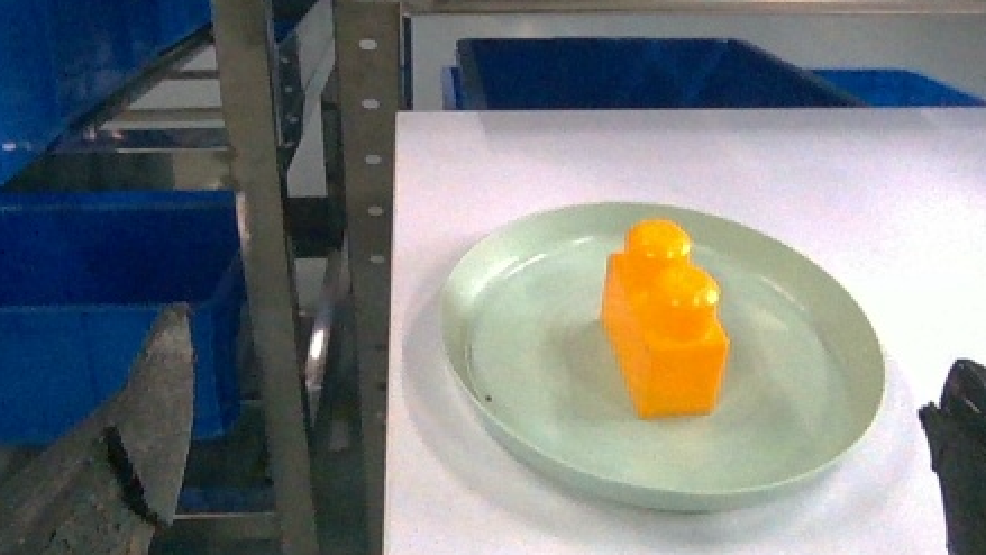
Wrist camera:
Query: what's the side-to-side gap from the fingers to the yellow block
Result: Close to 6.4 cm right.
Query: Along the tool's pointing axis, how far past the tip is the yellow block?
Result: 19.0 cm or so.
